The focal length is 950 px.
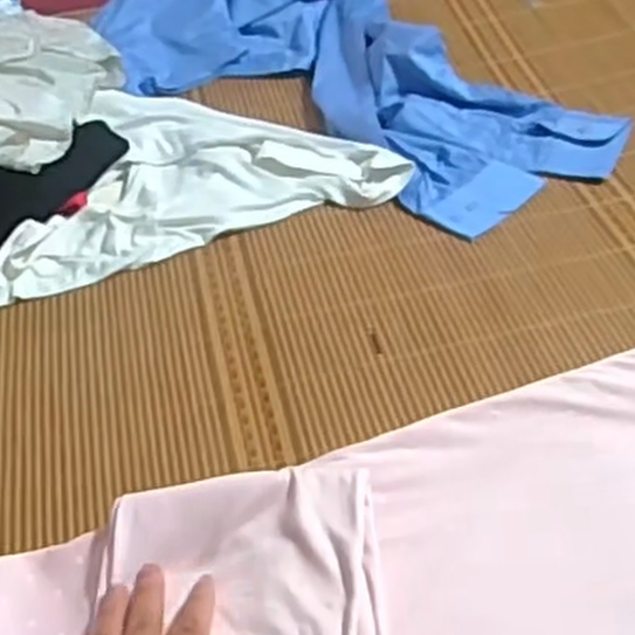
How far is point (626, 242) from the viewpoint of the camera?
80.7 cm

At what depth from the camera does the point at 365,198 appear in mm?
881

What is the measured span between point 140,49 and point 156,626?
74.1 centimetres

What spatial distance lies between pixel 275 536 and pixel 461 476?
0.134 metres

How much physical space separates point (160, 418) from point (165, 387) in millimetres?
29

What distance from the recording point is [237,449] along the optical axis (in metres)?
0.670

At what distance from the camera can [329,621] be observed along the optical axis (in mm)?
526

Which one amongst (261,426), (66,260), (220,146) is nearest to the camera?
(261,426)

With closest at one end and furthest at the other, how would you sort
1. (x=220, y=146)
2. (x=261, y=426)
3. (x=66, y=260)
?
(x=261, y=426), (x=66, y=260), (x=220, y=146)

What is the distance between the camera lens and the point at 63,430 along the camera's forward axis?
2.321 ft

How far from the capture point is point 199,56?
3.585 feet

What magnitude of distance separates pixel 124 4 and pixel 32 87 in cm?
16.2

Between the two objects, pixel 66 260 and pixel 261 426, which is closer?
pixel 261 426

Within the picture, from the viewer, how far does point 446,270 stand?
794 millimetres

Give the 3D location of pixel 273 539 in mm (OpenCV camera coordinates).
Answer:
(-26, 136, 574)

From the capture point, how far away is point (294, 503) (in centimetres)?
58.6

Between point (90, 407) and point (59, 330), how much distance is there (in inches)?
3.82

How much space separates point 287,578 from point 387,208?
418 mm

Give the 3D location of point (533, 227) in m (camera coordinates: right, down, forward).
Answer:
(0.193, -0.079, 0.833)

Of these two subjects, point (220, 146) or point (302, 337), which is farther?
point (220, 146)

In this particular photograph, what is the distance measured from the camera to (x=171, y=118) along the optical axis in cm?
97.3

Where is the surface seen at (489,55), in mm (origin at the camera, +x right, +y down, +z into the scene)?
(197, -297, 1076)

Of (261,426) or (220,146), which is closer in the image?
(261,426)
